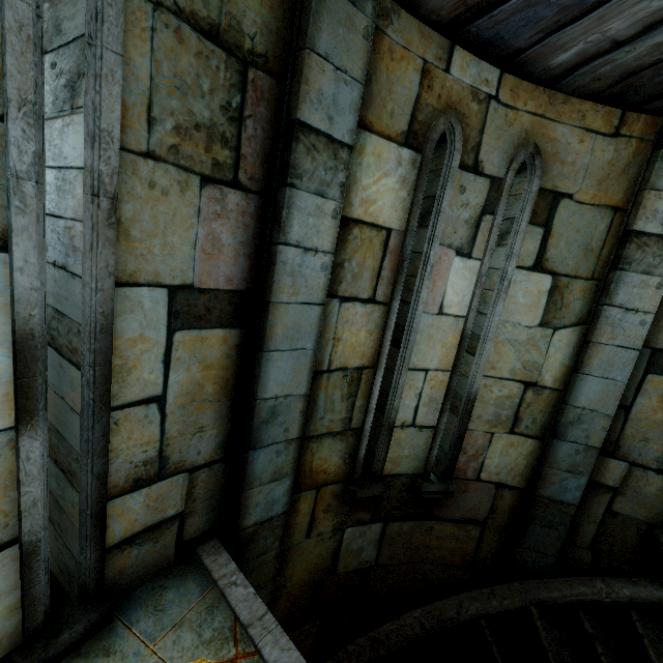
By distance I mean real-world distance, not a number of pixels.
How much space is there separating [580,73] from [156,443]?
4174mm

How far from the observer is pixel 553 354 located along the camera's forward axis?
11.7ft

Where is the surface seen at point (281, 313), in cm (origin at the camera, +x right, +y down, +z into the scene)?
(-35, -13, 230)

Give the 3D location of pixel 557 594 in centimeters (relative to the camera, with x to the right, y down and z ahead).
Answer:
(259, 301, 380)

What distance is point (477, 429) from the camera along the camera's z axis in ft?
12.2

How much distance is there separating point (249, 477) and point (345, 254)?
1889mm

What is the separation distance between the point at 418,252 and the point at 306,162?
1.42m

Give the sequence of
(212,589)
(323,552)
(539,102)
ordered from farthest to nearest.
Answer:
(323,552), (539,102), (212,589)

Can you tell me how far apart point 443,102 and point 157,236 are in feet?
8.09

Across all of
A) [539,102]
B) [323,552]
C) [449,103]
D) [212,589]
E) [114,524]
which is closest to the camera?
[114,524]

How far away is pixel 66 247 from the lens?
159 cm

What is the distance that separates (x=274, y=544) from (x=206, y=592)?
2.38 ft

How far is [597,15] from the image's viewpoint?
2090 mm

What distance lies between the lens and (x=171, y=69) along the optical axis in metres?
1.57

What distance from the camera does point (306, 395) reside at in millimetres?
2664

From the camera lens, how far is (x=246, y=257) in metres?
2.14

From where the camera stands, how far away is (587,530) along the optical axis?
387cm

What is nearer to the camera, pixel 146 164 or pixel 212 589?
pixel 146 164

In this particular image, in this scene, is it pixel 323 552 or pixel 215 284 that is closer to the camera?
pixel 215 284

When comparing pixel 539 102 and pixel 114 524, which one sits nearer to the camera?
pixel 114 524

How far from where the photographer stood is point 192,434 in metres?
2.23

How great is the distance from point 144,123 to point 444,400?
3.33 metres

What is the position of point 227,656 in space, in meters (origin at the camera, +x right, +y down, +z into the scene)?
(-0.62, 1.94, 1.98)
